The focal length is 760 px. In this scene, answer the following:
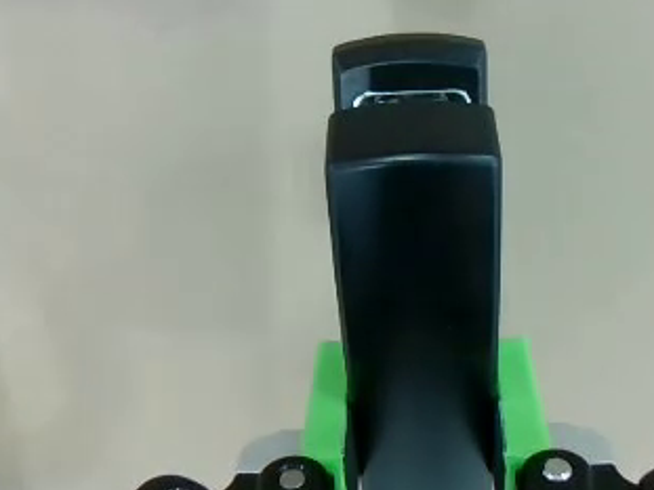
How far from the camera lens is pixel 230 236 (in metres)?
0.243

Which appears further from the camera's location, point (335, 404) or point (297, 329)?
point (297, 329)

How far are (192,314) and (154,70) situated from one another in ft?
0.280

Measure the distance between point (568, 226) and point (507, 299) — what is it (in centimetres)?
3.3

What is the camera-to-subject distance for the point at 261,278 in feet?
0.819

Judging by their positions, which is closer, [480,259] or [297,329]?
[480,259]

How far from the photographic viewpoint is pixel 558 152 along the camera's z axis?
222 mm

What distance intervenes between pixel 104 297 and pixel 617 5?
192mm

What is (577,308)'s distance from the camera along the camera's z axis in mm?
248

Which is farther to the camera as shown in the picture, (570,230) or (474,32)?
(570,230)

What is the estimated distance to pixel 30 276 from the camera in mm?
257

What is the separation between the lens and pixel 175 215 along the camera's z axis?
241 millimetres

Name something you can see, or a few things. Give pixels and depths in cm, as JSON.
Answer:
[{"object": "stapler", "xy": [415, 287], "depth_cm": 11.6}]

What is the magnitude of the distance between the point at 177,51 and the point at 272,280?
0.080 metres

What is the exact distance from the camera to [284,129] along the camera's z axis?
0.225 meters

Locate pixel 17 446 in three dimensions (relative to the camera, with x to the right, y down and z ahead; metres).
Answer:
(-0.132, 0.087, 0.298)

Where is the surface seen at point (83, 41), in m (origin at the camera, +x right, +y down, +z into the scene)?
(-0.074, -0.059, 0.215)

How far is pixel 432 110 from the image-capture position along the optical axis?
0.375 feet
